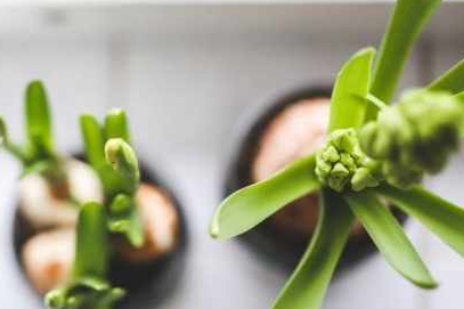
Operator: How far are the plant cluster at column 89, row 211 and the black plastic pot at column 271, row 229 from each other (centimetres)? Answer in a sentence.
Robot: The black plastic pot at column 271, row 229 lies at a distance from the plant cluster at column 89, row 211 of about 11.7 cm.
Operator: How far are the green leaf at column 301, row 299 and point column 302, row 297 from each other (centimetres)? Answer in a sentence.
Robot: Point column 302, row 297 lies at a distance from the green leaf at column 301, row 299 of about 0.1 cm.
Operator: How far are point column 174, row 33 and point column 246, row 143 from each other (centimetres)? Answer in a sentence.
Robot: Point column 246, row 143 lies at a distance from point column 174, row 33 of about 8.3 cm.
